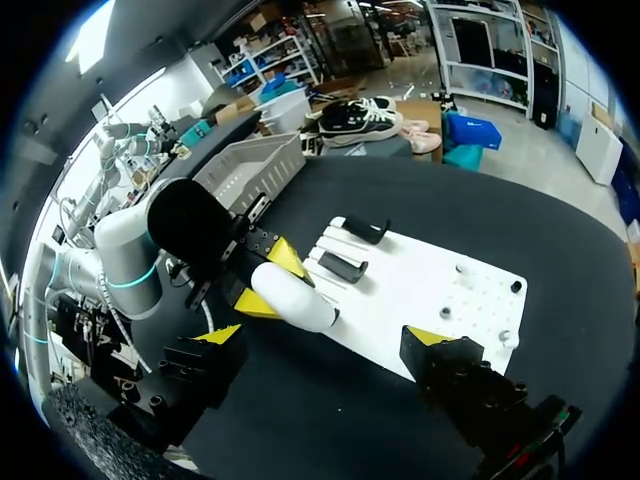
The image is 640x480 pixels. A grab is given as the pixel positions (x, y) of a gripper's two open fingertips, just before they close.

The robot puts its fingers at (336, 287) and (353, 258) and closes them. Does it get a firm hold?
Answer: Yes

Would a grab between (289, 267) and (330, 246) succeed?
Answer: No

